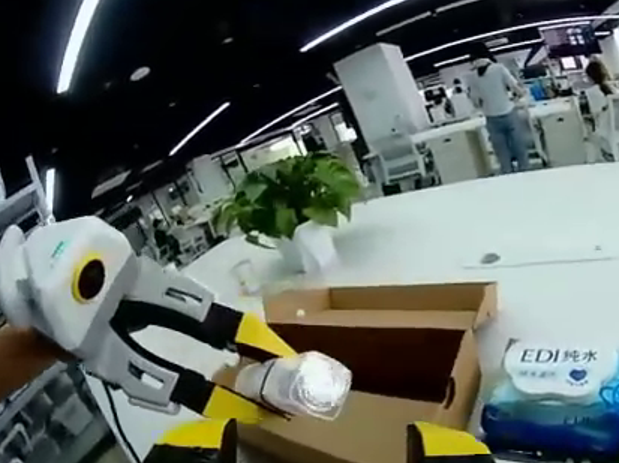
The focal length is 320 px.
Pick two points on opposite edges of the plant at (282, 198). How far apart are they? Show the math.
Actual span ≈ 36.1 cm
Endpoints: (214, 217), (355, 180)
Span in pixels = √((355 − 214)² + (217 − 180)²) = 146 px
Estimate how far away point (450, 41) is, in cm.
425.3
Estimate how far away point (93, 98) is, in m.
2.451
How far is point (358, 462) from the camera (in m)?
0.193
